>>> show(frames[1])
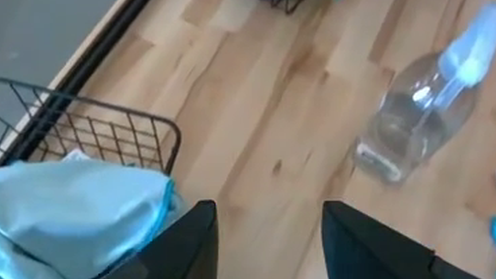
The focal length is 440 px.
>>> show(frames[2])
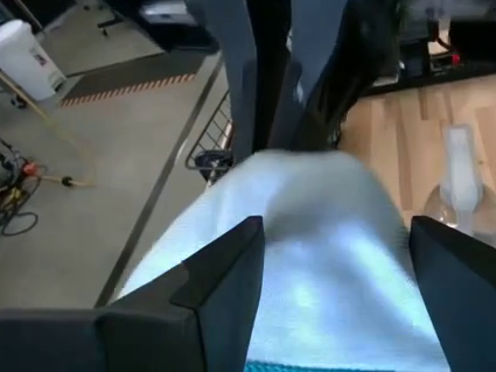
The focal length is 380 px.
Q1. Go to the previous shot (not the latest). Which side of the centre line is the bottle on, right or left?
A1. right

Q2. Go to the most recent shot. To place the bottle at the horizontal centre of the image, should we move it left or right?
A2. left

